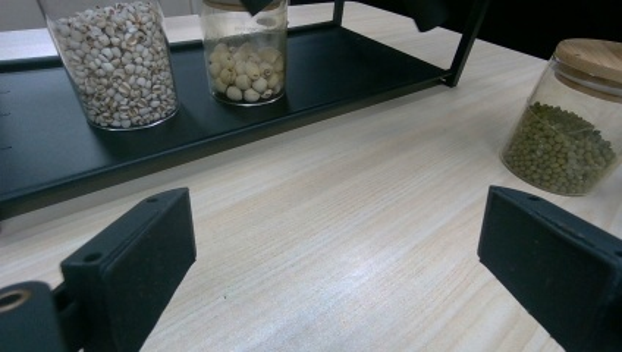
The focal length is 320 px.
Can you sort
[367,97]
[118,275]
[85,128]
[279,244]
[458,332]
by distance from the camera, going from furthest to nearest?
[367,97] → [85,128] → [279,244] → [458,332] → [118,275]

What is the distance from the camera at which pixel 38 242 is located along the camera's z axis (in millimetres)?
145

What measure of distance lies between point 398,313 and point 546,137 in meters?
0.142

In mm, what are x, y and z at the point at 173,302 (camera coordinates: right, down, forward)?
(-55, 51, 127)

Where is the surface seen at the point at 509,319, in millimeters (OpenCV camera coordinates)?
(83, 59, 132)

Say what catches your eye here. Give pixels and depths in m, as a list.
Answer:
- tall jar (116, 66): 0.179 m
- short jar (245, 62): 0.224 m

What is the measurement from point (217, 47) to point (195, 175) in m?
0.094

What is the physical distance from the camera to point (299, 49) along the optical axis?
0.356 meters

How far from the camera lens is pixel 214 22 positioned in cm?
21.1

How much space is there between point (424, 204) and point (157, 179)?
15.5 centimetres

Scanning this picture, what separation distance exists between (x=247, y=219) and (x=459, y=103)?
229 millimetres

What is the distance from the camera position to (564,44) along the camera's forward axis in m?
0.180

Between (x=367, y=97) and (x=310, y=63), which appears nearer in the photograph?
(x=367, y=97)

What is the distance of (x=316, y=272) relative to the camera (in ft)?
0.471

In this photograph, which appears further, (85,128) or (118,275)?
(85,128)

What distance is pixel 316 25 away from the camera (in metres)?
0.415

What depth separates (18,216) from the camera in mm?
157

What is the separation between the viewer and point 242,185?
0.608 ft
